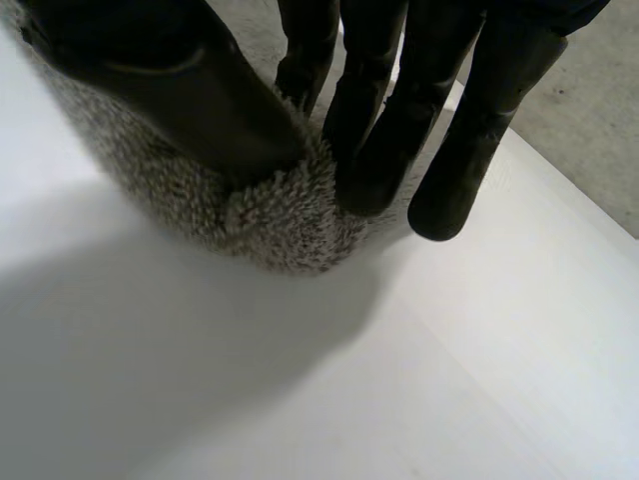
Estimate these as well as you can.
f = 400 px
How far from the camera would you say the point at (599,137) is? Answer in a sentence.
Answer: The image puts the point at (599,137) at a depth of 0.542 m.
I'd like the distance from the camera to the point at (590,195). Answer in a sentence.
Answer: The point at (590,195) has a depth from the camera of 0.565 m.
The point at (567,52) — depth? Answer in a sentence.
Answer: Along the camera's viewing axis, the point at (567,52) is 0.537 m out.
If I'm looking through this camera, how far away is the point at (620,110)? Answer in a sentence.
Answer: Looking through the camera, the point at (620,110) is about 0.522 m away.
depth of the point at (629,196)
Answer in a sentence.
Answer: The camera's distance to the point at (629,196) comes out to 0.541 m.
Not the pixel distance, the real one: how far is the point at (567,52) from the point at (580,169)? Answer in a sentence.
Answer: In the real scene, the point at (567,52) and the point at (580,169) are separated by 0.163 m, point to point.
How far from the camera would you say the point at (590,89) is? Answer in a sentence.
Answer: From where the picture was taken, the point at (590,89) is about 0.534 m away.
What's the camera depth reading for the point at (580,169)? Answer in a sentence.
Answer: The point at (580,169) is at a depth of 0.565 m.
